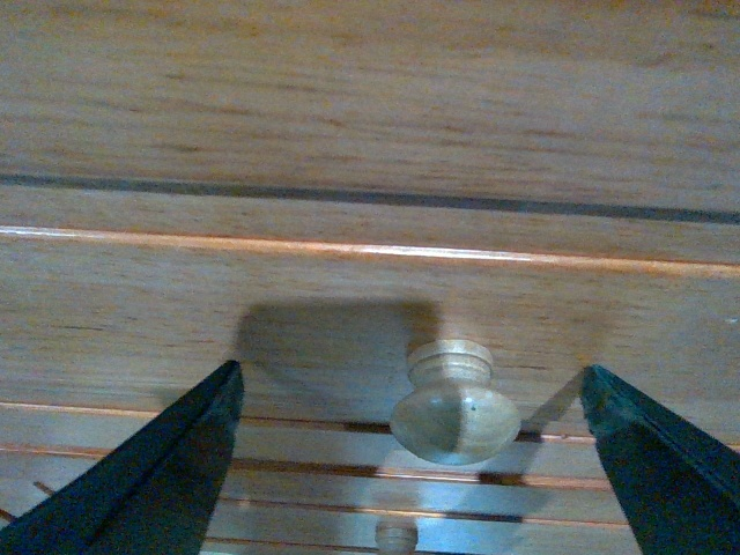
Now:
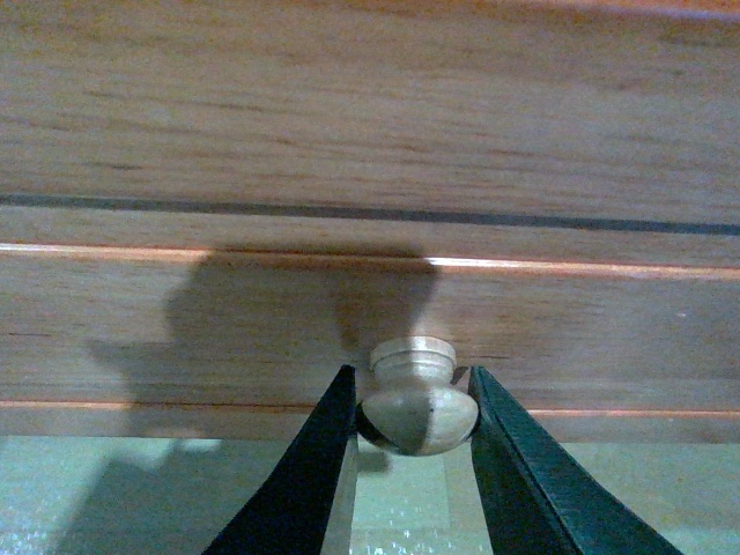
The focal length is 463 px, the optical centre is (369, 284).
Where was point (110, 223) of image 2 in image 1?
moved
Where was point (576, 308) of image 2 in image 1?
moved
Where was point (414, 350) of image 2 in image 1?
moved
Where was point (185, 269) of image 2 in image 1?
moved
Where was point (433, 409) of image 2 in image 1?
moved
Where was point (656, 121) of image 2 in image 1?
moved
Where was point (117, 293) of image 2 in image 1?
moved
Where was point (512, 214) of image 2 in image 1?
moved
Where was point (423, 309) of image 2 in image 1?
moved
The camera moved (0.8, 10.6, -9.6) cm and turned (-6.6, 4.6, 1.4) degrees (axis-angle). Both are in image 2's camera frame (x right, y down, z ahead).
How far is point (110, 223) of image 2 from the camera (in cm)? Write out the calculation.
Same point in image 1: it moved, so can't triangulate
Depth ≈ 6.8 cm
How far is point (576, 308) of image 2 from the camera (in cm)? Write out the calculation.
Same point in image 1: it moved, so can't triangulate
Depth ≈ 8.7 cm
